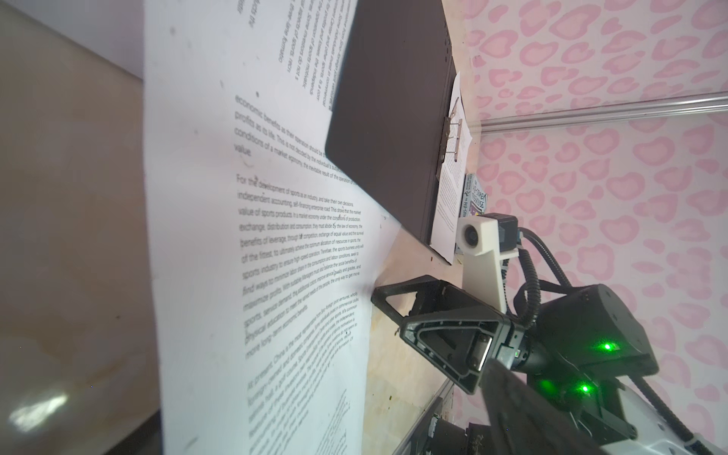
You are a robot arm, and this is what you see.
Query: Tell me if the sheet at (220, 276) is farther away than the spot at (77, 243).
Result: Yes.
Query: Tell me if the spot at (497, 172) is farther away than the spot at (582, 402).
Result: Yes.
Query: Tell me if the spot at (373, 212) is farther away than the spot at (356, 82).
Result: Yes.
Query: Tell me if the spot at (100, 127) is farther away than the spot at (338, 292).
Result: No.
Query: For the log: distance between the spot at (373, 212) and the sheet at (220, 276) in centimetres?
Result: That's roughly 15.0 centimetres.
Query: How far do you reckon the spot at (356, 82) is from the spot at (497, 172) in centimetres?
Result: 78.1 centimetres
